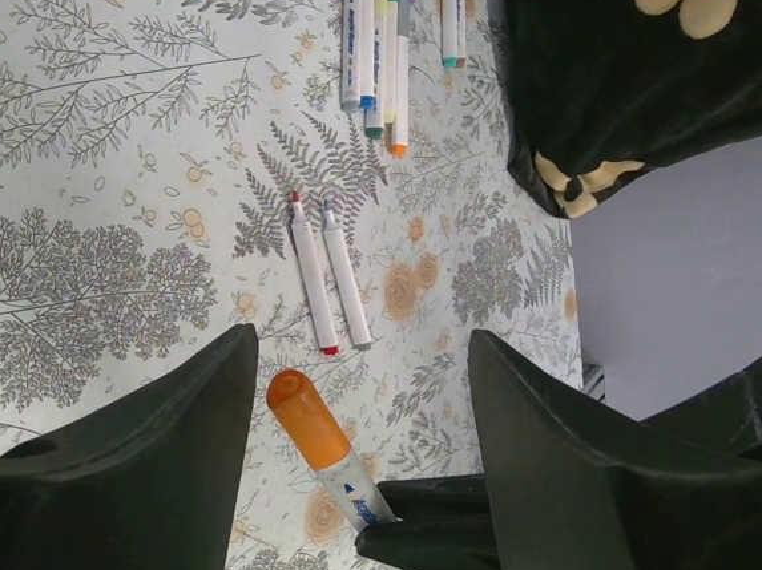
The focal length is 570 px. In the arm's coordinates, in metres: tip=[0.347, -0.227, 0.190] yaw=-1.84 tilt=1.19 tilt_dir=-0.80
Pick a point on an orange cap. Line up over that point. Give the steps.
Orange cap: pixel (298, 407)
Going straight down, the gripper lands at: (62, 319)
Error right in the picture ≈ -0.014 m (as if seen from straight overhead; perspective puts the point's pixel right of the landing spot)
Error up in the picture ≈ -0.017 m
Picture right, in the arm's axes = (cos(yaw), sin(yaw)) = (cos(-1.84), sin(-1.84)) = (-0.266, -0.964)
Picture up, in the arm's axes = (-sin(yaw), cos(yaw)) = (0.964, -0.266)
Move = error right · picture right + error up · picture up = -0.014 · (-0.266, -0.964) + (-0.017) · (0.964, -0.266) = (-0.013, 0.018) m
New position = tip + move = (0.347, -0.227) + (-0.013, 0.018) = (0.334, -0.209) m
Length of the move = √((-0.013)² + 0.018²) = 0.022 m
Lined up before the move (within 0.02 m)? 0.022 ≥ 0.02, so no
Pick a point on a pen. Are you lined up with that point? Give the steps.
Pen: pixel (302, 230)
Going straight down, the gripper lands at: (62, 319)
Error right in the picture ≈ 0.140 m
Error up in the picture ≈ 0.053 m
Picture right, in the arm's axes = (cos(yaw), sin(yaw)) = (cos(-1.84), sin(-1.84)) = (-0.266, -0.964)
Picture up, in the arm's axes = (-sin(yaw), cos(yaw)) = (0.964, -0.266)
Move = error right · picture right + error up · picture up = 0.140 · (-0.266, -0.964) + 0.053 · (0.964, -0.266) = (0.014, -0.149) m
New position = tip + move = (0.347, -0.227) + (0.014, -0.149) = (0.361, -0.376) m
Length of the move = √(0.014² + (-0.149)²) = 0.150 m
Lined up (within 0.02 m)? 0.150 ≥ 0.02, so no
